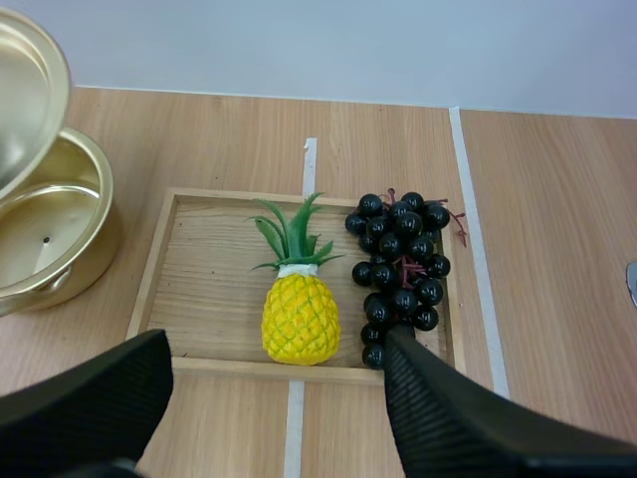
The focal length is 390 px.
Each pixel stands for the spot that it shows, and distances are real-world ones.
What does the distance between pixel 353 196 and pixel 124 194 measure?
226 millimetres

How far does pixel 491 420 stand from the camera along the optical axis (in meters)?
0.065

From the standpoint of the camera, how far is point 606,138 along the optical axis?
43.6cm

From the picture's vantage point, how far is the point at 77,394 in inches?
2.91

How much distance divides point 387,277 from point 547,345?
0.156 metres

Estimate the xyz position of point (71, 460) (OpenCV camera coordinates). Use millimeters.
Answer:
(-47, 41, 72)

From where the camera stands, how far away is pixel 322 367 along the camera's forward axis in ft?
0.953

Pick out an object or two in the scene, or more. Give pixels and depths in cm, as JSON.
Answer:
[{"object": "tray", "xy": [194, 299], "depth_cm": 32.6}, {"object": "grapes", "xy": [404, 265], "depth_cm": 31.1}, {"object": "pineapple", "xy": [299, 317], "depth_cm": 26.3}, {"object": "open pot", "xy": [49, 239], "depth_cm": 34.5}]

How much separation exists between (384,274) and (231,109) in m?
0.266

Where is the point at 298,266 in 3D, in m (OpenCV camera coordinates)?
(-0.018, 0.018, 0.290)

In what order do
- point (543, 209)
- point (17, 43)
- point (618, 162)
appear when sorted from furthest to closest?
point (618, 162)
point (543, 209)
point (17, 43)

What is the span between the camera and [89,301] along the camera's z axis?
33.0cm

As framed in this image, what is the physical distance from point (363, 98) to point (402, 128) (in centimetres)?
5.8

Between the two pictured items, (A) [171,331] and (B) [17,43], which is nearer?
(B) [17,43]

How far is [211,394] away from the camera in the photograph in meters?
0.300

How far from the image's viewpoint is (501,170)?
1.346ft

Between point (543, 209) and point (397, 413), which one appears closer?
point (397, 413)

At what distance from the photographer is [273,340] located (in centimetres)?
26.5
